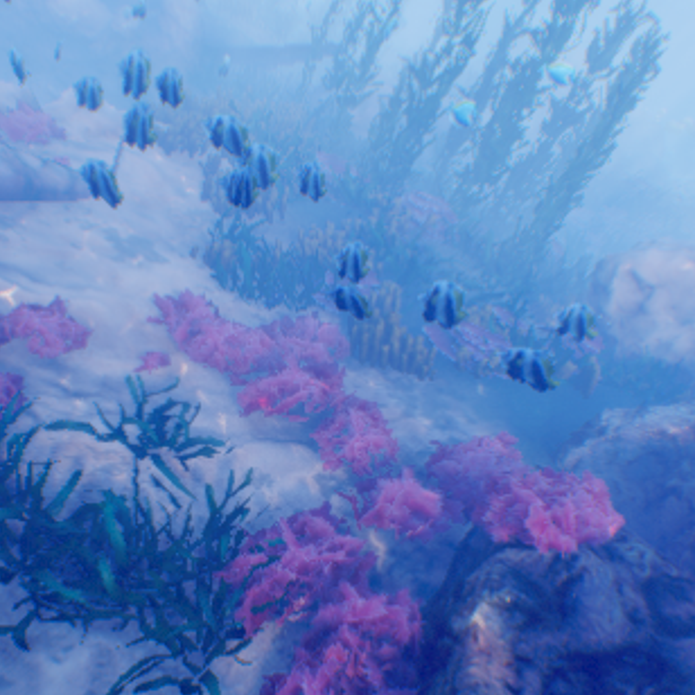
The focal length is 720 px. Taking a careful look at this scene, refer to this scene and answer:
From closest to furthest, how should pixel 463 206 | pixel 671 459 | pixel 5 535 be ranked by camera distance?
pixel 5 535
pixel 671 459
pixel 463 206

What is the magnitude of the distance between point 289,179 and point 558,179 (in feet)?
18.8

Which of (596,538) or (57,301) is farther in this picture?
(57,301)

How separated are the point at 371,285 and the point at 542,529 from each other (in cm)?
772

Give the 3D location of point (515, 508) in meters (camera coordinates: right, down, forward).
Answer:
(1.68, 1.68, 7.38)

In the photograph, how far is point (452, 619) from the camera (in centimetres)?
645

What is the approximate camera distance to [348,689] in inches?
249

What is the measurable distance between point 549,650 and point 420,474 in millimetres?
3402

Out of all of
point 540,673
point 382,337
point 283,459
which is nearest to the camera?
point 540,673

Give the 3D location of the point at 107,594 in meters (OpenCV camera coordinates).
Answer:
(-2.31, 2.38, 6.48)

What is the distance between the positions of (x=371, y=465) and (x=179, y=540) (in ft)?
10.6

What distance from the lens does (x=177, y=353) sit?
10623 millimetres

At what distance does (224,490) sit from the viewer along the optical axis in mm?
8424

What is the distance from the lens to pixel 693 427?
10854 millimetres

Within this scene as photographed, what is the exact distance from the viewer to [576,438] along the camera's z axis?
10.9m

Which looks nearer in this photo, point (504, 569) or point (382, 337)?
point (504, 569)

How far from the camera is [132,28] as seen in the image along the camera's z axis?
23.1m

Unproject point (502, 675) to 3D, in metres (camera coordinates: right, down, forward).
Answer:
(1.29, 2.77, 5.89)

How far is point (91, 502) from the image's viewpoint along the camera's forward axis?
6823mm

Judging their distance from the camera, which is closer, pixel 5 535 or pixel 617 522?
pixel 5 535

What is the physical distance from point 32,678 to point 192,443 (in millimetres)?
3567

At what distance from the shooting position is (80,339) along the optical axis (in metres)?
10.0

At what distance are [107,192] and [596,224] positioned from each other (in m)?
22.7
